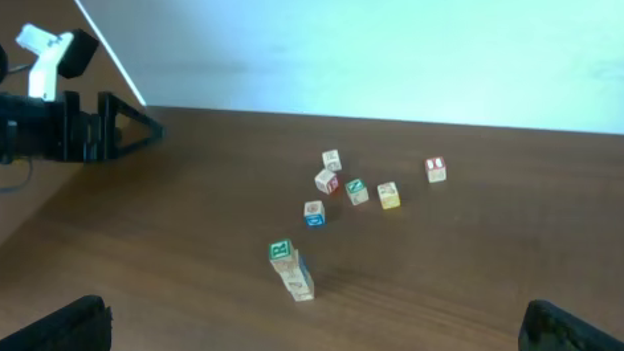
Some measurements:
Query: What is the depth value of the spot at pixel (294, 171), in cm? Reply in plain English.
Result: The distance between the lens and the spot at pixel (294, 171) is 87.5 cm.
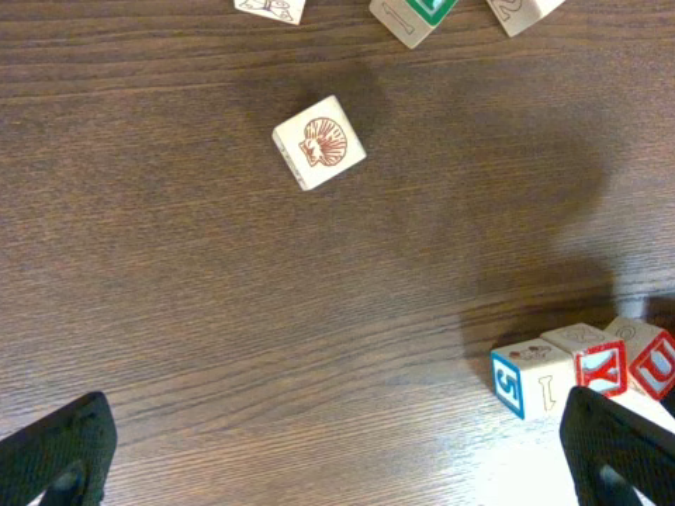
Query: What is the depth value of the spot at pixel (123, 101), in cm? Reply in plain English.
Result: The distance between the lens and the spot at pixel (123, 101) is 21.0 cm.
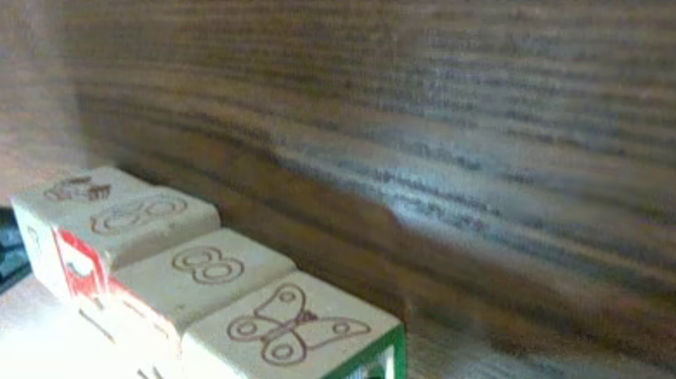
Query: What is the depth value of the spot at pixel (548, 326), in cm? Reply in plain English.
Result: The distance between the lens and the spot at pixel (548, 326) is 8.3 cm.
